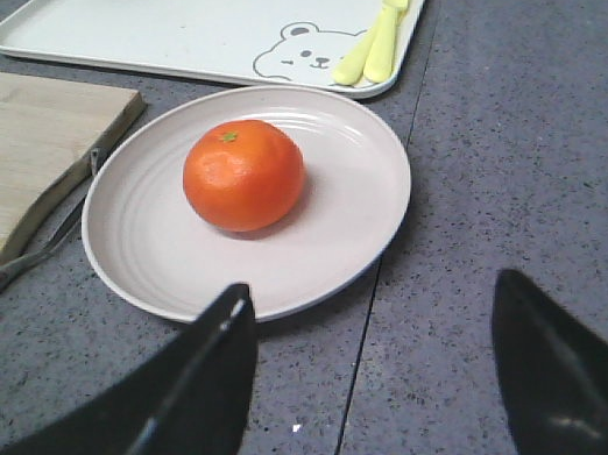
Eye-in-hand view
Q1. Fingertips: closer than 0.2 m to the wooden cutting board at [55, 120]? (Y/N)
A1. N

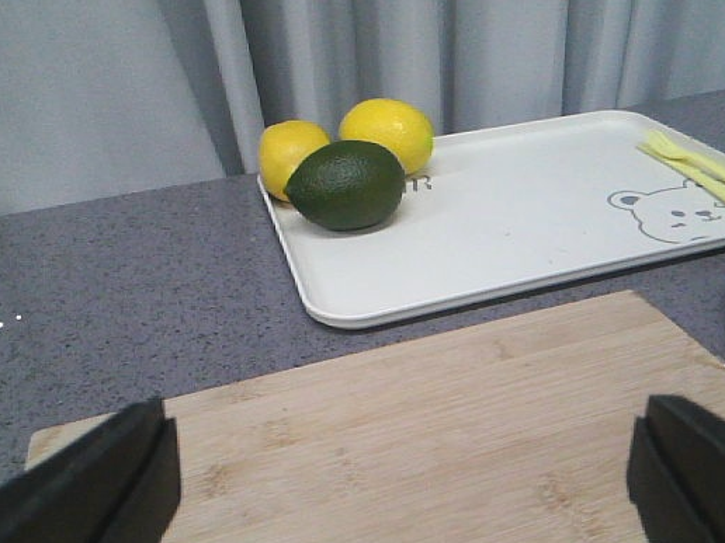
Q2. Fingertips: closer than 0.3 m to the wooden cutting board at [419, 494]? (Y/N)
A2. Y

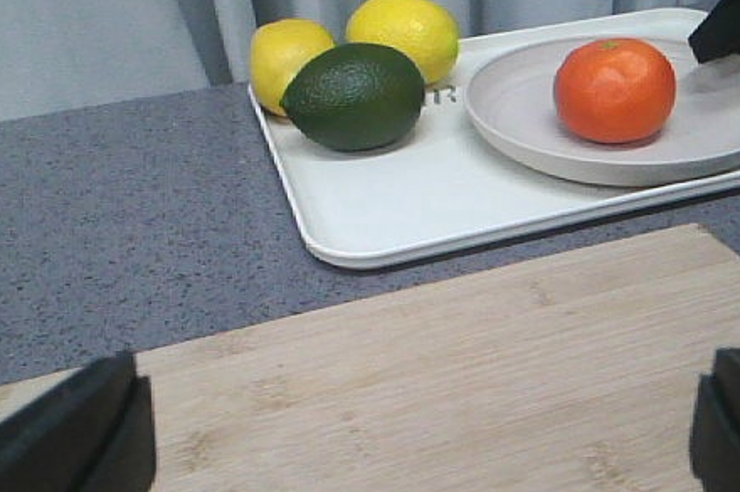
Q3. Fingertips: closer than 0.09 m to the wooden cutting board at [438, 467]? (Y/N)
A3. N

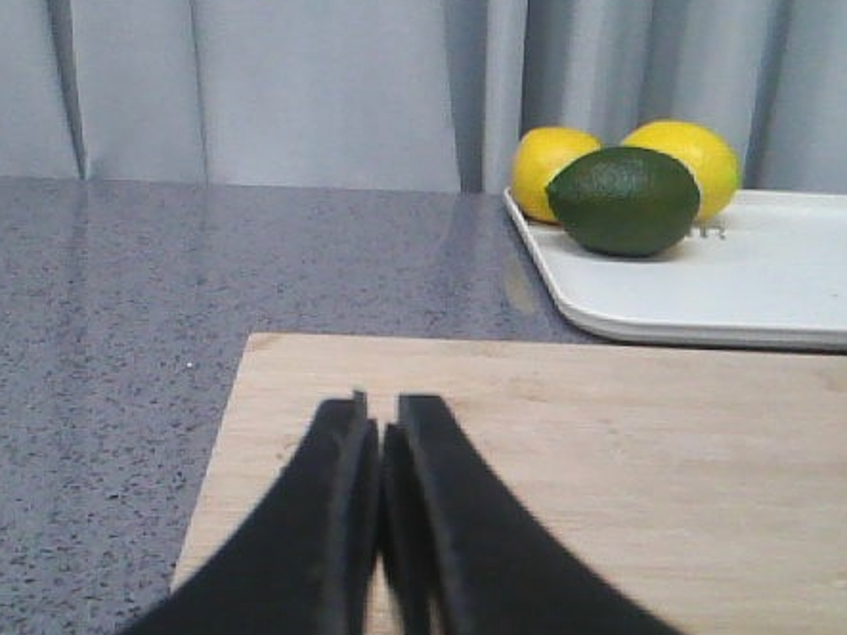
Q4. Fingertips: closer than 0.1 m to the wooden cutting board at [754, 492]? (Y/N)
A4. N

